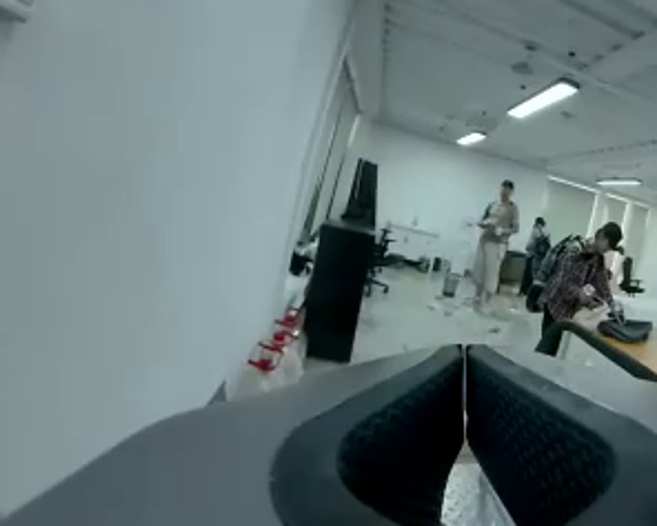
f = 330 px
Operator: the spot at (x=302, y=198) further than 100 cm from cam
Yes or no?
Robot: Yes
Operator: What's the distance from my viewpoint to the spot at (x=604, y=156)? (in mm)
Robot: 3547 mm
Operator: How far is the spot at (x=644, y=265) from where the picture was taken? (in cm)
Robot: 417.1 cm
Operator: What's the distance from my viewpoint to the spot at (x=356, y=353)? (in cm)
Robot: 284.7 cm
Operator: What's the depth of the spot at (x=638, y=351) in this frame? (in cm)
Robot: 146.9 cm
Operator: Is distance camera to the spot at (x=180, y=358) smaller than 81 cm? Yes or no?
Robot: No
